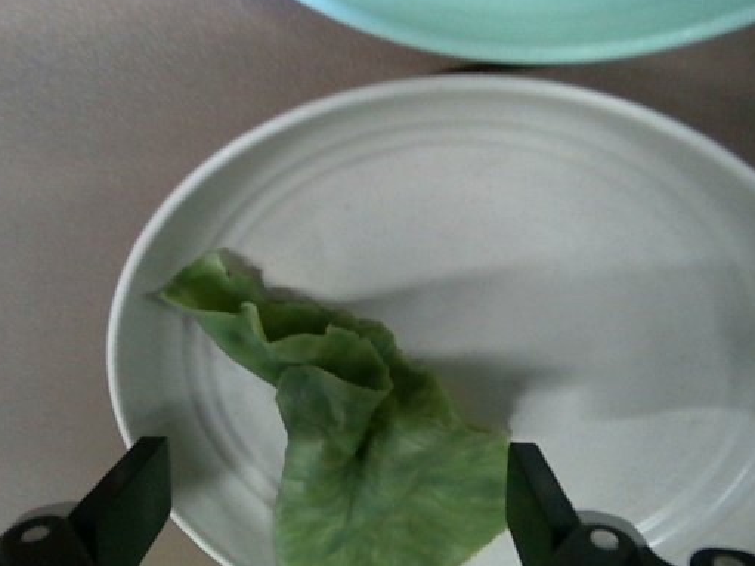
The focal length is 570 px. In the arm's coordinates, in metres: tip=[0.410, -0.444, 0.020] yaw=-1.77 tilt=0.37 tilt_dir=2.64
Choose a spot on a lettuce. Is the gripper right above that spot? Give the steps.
Lettuce: pixel (371, 485)
Where the gripper would land: (342, 457)
Gap right in the picture ≈ 0.007 m
Gap up in the picture ≈ -0.015 m
Picture right, in the arm's axes = (cos(yaw), sin(yaw)) = (cos(-1.77), sin(-1.77)) = (-0.198, -0.980)
Picture up, in the arm's axes = (-sin(yaw), cos(yaw)) = (0.980, -0.198)
Move = gap right × picture right + gap up × picture up = 0.007 × (-0.198, -0.980) + (-0.015) × (0.980, -0.198) = (-0.016, -0.004) m
Target = tip + move = (0.410, -0.444) + (-0.016, -0.004) = (0.394, -0.448) m
Length of the move = √((-0.016)² + (-0.004)²) = 0.016 m
Lined up (within 0.02 m)? 0.016 < 0.02, so yes
